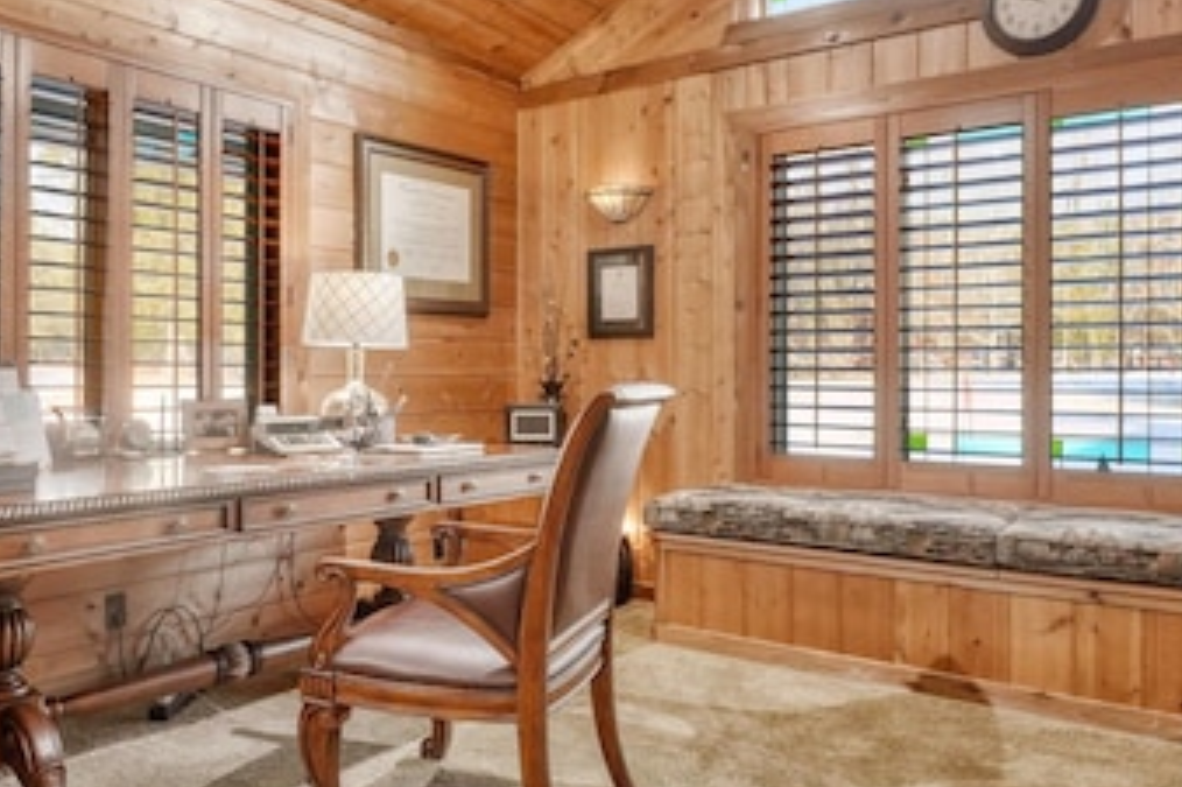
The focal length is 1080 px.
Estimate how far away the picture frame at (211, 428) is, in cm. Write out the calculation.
Edges: (180, 425), (251, 425)
True size ≈ 22.2 cm
Size in the image = 251 - 180 = 71 px
Distance = focal length · true size / size in the image = 1080 · 22.2 / 71 = 337.7 cm
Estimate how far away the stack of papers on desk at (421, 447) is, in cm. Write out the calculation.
Edges: (370, 448), (486, 448)
True size ≈ 36.1 cm
Size in the image = 486 - 370 = 116 px
Distance = focal length · true size / size in the image = 1080 · 36.1 / 116 = 336.1 cm
